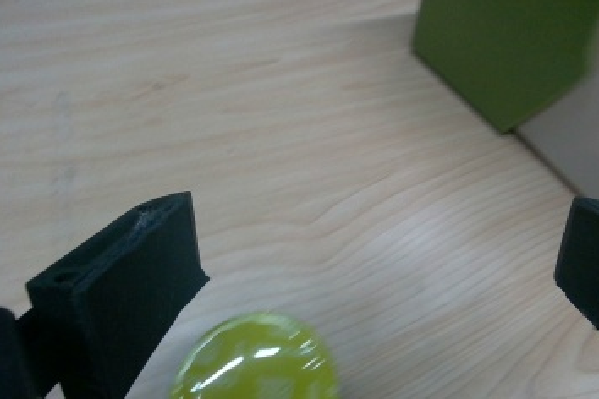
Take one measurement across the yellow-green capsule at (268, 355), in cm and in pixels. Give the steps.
Real size ≈ 4.7 cm
Edge pixels: (188, 355), (330, 355)
Size in pixels = 330 − 188 = 142 px
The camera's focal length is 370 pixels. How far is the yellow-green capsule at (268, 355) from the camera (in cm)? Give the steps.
Depth = focal length × real size ÷ size in pixels = 370 × 4.7 ÷ 142 = 12.2 cm
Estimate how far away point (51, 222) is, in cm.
19.0
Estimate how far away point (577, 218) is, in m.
0.07
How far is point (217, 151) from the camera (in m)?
0.23
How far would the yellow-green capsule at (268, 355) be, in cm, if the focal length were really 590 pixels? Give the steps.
Depth = focal length × real size ÷ size in pixels = 590 × 4.7 ÷ 142 = 19.5 cm
